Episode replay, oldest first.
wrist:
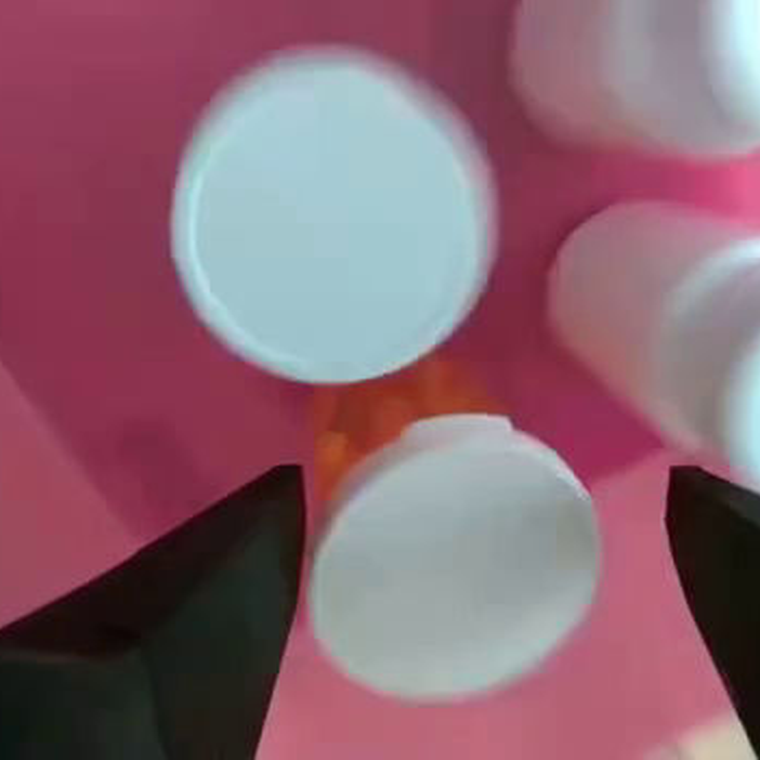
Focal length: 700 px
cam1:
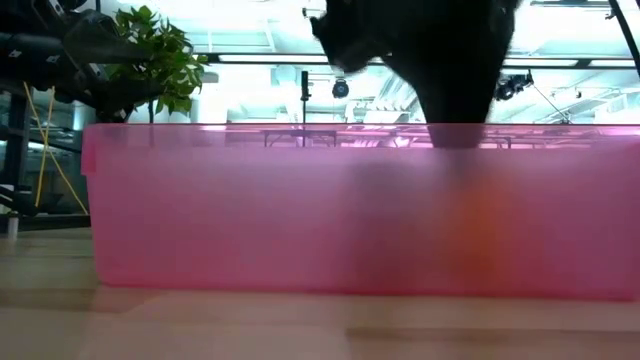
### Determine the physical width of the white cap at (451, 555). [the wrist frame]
4.4 cm.

